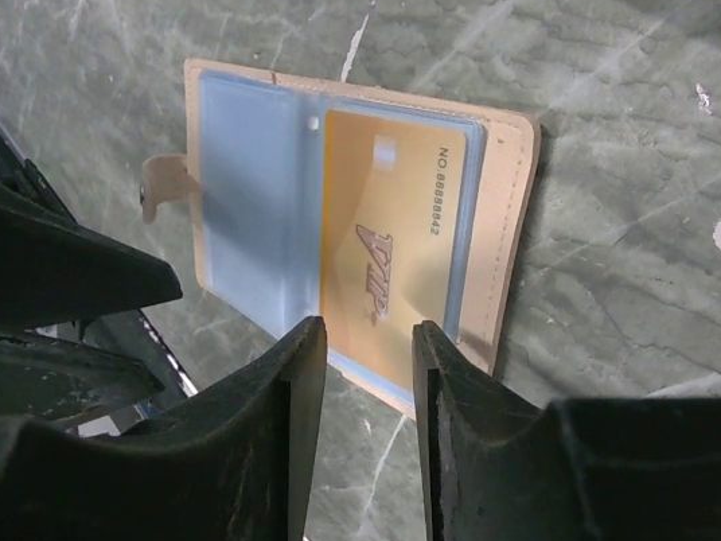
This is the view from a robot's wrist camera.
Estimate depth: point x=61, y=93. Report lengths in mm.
roughly 328 millimetres
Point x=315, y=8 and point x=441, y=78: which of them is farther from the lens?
point x=315, y=8
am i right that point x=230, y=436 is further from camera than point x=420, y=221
no
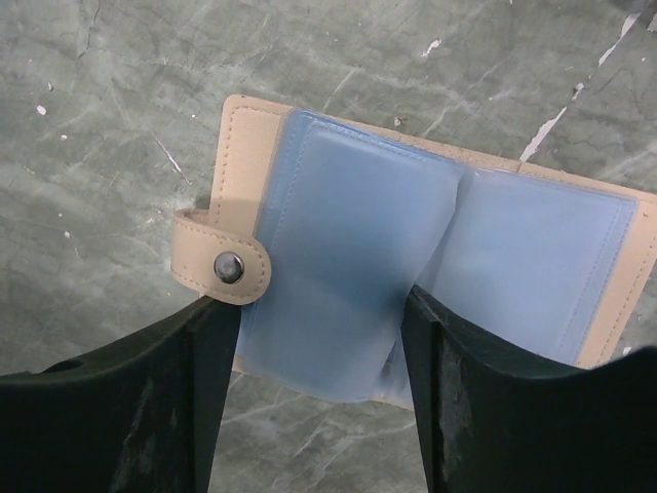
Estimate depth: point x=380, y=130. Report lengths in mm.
roughly 138 millimetres
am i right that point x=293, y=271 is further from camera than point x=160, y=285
no
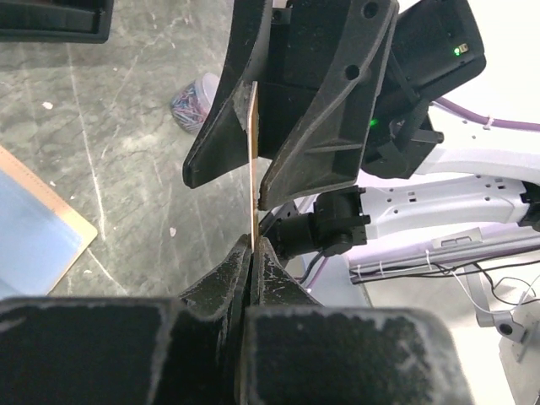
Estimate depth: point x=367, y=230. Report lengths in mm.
roughly 447 millimetres
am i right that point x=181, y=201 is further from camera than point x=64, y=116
yes
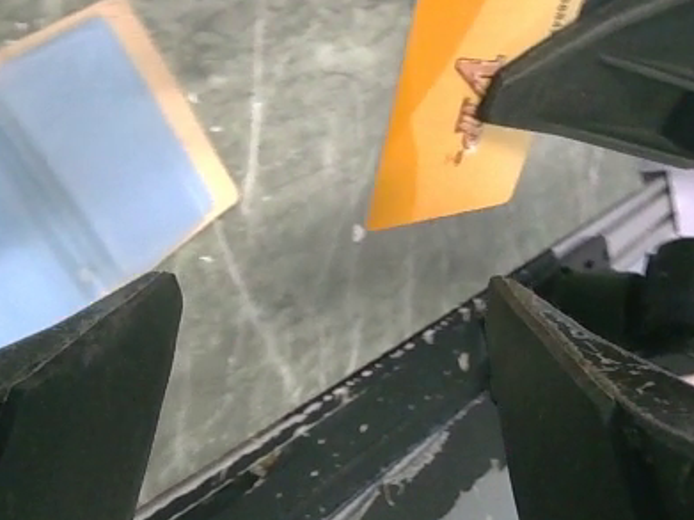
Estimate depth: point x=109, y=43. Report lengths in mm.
roughly 281 millimetres
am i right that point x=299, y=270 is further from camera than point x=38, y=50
yes
